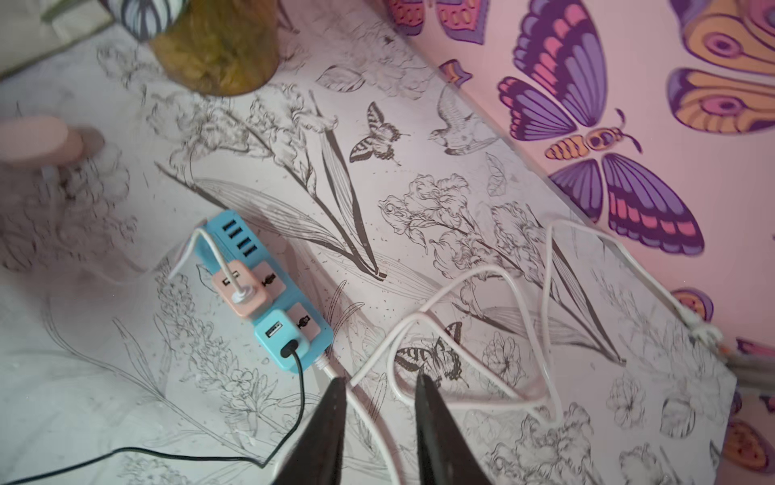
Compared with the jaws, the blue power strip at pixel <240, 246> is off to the left.
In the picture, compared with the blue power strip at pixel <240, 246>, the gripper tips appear lower.
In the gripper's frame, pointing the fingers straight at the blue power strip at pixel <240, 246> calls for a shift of 0.14 m left and 0.04 m down.
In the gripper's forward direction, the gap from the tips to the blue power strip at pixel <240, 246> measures 0.17 m.
